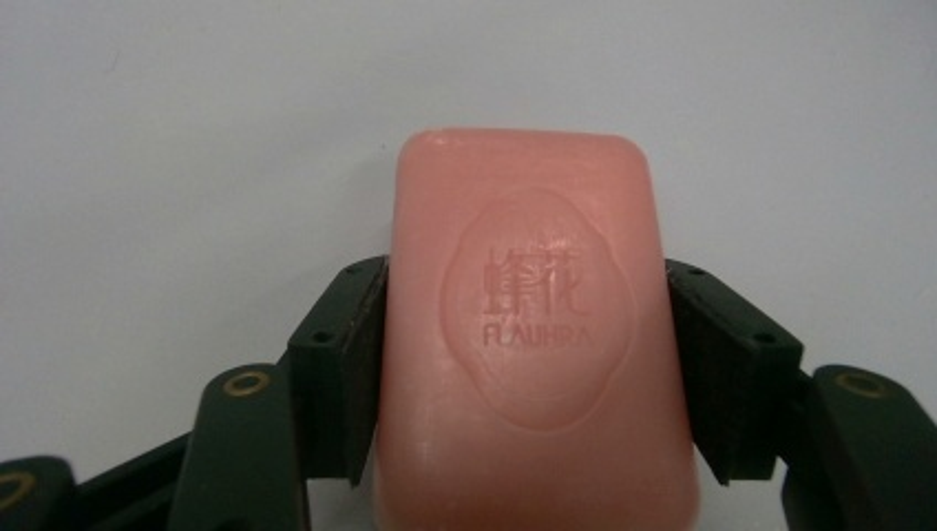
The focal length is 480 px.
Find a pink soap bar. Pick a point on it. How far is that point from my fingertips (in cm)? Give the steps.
Where the fingertips would meet: pixel (509, 297), depth: about 11.4 cm
Pink soap bar: pixel (535, 430), depth: about 7.3 cm
Forward = object depth - fingertip depth = 7.3 - 11.4 = -4.1 cm
Right of the fingertips: about 0.1 cm
Down from the fingertips: about 1.8 cm
Distance = sqrt(forward^2 + right^2 + down^2) = sqrt((-4.1)^2 + 0.1^2 + 1.8^2) = 4.5 cm
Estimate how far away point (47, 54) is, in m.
0.13
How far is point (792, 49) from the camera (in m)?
0.15
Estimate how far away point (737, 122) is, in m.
0.14
